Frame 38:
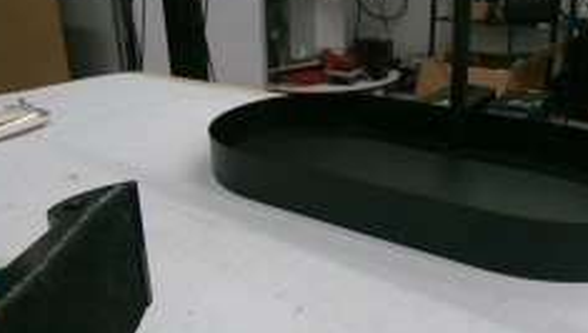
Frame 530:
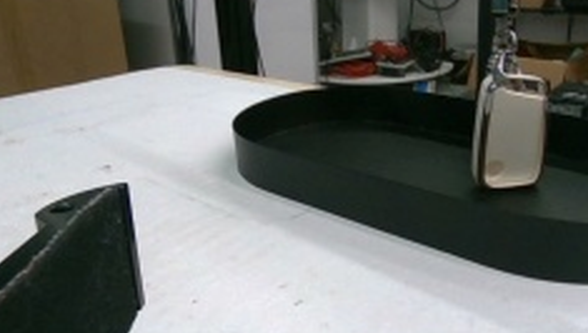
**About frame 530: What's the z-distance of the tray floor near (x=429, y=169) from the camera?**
34.7 centimeters.

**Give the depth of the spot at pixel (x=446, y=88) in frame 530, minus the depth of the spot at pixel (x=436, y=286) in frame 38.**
279.8 centimeters.

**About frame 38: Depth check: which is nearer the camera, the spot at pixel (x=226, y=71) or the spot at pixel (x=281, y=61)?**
The spot at pixel (x=226, y=71).

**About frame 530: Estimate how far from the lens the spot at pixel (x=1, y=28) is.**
186.5 centimeters.

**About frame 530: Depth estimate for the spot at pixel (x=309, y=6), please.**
264.5 centimeters.

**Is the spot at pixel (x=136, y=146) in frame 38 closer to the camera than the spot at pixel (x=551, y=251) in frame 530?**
No.

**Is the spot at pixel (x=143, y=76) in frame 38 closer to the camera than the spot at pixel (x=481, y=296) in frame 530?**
No.

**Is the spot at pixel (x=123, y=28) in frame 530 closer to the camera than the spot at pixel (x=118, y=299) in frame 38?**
No.

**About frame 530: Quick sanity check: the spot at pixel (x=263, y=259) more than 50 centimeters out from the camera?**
No.

